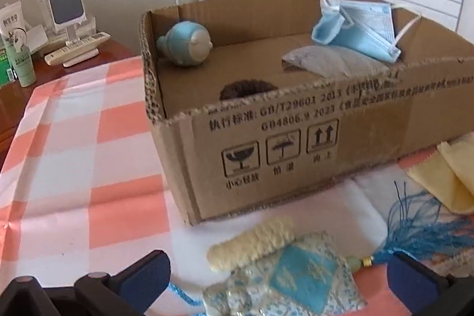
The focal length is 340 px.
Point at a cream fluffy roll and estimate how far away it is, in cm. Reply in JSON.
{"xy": [254, 244], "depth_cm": 15.9}
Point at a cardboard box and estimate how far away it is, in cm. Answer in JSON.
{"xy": [329, 137], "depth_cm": 19.5}
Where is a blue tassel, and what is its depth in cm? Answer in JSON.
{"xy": [425, 232], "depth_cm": 19.4}
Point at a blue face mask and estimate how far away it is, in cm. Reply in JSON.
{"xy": [357, 29], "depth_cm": 32.3}
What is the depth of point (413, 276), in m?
0.110
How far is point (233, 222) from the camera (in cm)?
20.4
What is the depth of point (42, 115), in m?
0.293
